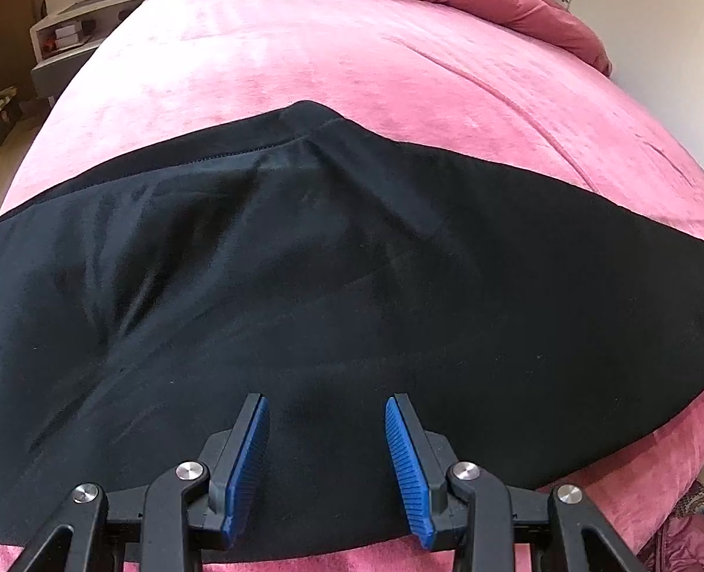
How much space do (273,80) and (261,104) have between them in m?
0.057

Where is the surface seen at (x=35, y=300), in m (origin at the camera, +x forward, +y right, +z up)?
(0.138, -0.170, -0.005)

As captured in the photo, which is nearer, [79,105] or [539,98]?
[79,105]

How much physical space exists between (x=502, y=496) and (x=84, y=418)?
0.165 meters

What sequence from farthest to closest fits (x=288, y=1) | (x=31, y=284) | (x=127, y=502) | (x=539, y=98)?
(x=288, y=1)
(x=539, y=98)
(x=31, y=284)
(x=127, y=502)

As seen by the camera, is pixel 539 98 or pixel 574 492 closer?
pixel 574 492

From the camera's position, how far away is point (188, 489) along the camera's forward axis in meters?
0.065

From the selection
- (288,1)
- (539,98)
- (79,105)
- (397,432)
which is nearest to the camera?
(397,432)

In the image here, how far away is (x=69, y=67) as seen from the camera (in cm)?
89.3

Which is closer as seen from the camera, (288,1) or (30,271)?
(30,271)

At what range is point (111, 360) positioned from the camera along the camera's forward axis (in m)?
0.139

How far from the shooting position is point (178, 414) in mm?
133

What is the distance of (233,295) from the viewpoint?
0.545ft

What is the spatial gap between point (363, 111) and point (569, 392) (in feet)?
0.897

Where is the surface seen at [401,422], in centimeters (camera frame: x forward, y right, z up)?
(10.1, 1.5, -4.0)

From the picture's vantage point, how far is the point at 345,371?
0.512 ft

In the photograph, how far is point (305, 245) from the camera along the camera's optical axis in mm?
186

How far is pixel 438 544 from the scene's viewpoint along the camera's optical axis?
0.207 ft

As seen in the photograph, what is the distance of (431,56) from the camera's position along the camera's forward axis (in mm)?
436

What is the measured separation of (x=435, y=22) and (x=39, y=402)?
2.913ft

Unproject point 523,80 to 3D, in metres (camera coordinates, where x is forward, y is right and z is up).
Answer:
(0.485, 0.295, 0.349)

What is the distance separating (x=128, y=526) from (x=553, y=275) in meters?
0.246

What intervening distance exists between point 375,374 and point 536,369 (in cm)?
9.0
